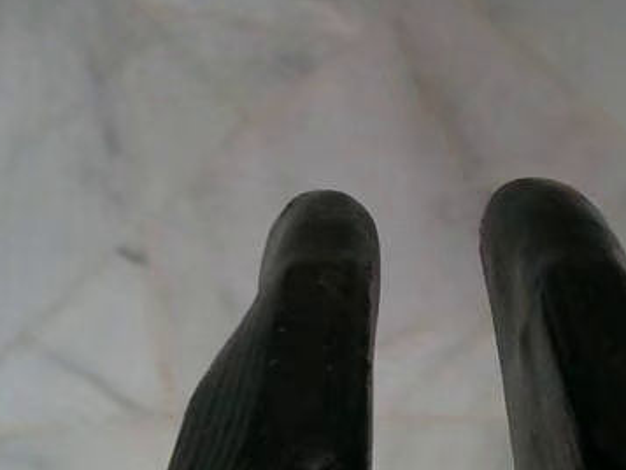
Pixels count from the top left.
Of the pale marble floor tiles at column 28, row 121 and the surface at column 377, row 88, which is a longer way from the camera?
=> the pale marble floor tiles at column 28, row 121
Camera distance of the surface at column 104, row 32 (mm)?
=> 820 mm
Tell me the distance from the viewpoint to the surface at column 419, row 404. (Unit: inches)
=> 25.8 in
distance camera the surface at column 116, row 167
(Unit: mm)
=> 781 mm
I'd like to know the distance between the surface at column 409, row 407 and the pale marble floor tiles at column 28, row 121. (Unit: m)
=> 0.521 m
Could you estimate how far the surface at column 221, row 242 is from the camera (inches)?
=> 28.4 in
